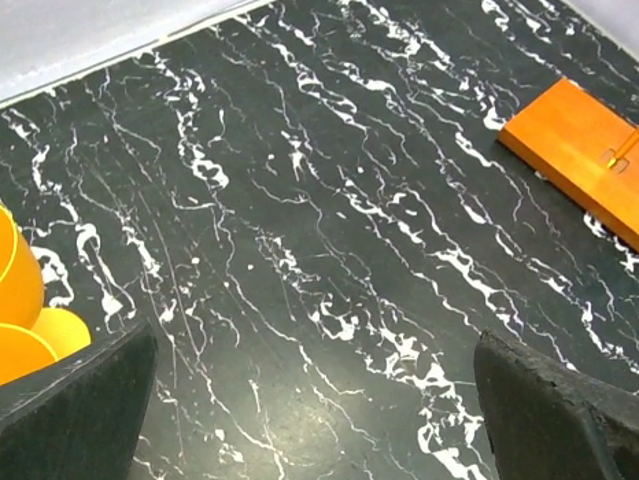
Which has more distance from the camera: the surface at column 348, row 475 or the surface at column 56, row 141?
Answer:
The surface at column 56, row 141.
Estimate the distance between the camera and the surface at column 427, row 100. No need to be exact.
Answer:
604mm.
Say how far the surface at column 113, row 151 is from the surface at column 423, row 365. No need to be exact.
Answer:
354mm.
